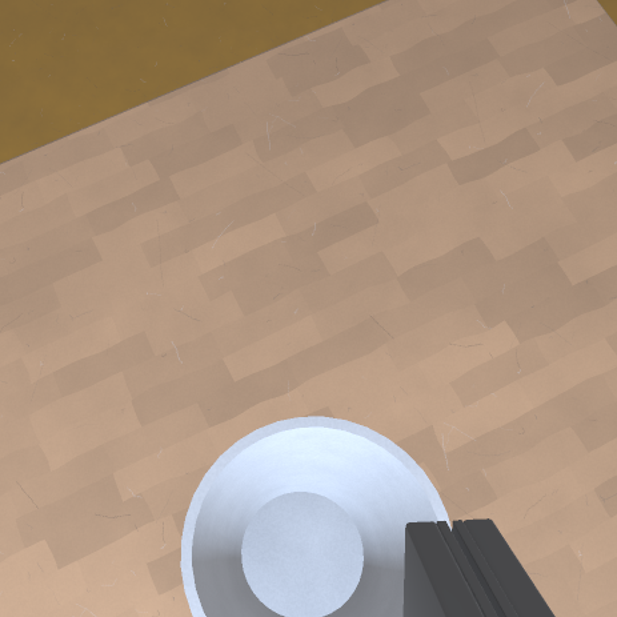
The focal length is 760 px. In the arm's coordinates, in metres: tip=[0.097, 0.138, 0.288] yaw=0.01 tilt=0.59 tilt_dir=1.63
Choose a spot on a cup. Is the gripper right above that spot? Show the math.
Cup: at (304, 528)
Going straight down, the gripper lands at: (322, 562)
Gap right in the image ≈ -0.005 m
Gap up in the image ≈ 0.012 m
Image right, in the arm's axes = (cos(yaw), sin(yaw)) = (cos(0.01), sin(0.01)) = (1.000, 0.010)
Image up, in the arm's axes = (-sin(yaw), cos(yaw)) = (-0.010, 1.000)
Move = gap right · image right + gap up · image up = -0.005 · (1.000, 0.010) + 0.012 · (-0.010, 1.000) = (-0.005, 0.012) m
Target = tip + move = (0.097, 0.138) + (-0.005, 0.012) = (0.092, 0.150) m
Length of the move = √((-0.005)² + 0.012²) = 0.013 m
Lined up (within 0.02 m)? 0.013 < 0.02, so yes
